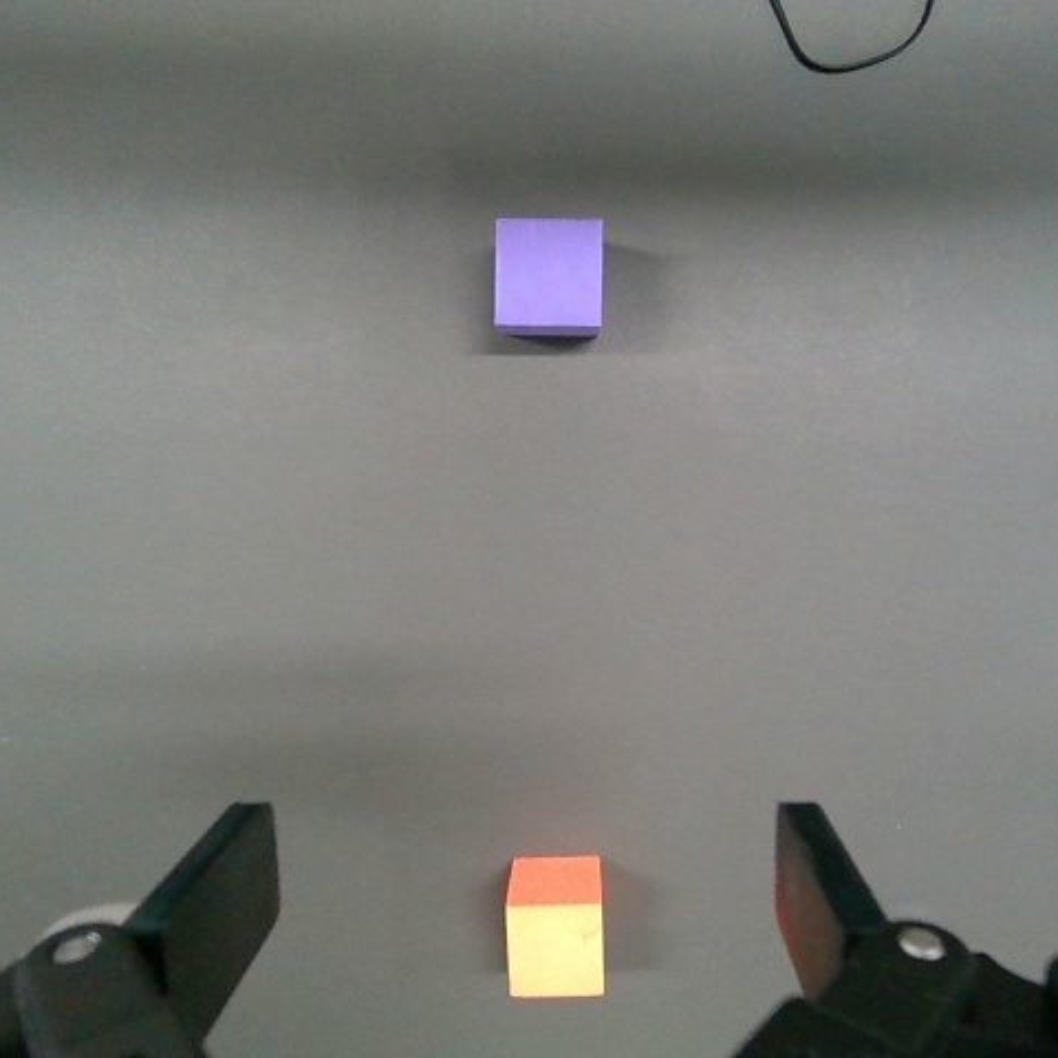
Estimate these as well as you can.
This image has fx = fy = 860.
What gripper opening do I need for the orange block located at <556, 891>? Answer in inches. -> About 2.3 inches.
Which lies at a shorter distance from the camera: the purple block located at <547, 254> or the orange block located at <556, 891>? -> The purple block.
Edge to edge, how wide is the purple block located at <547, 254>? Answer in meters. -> About 0.060 meters.
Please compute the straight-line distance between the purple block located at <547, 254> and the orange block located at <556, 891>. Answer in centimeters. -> About 39.7 centimeters.
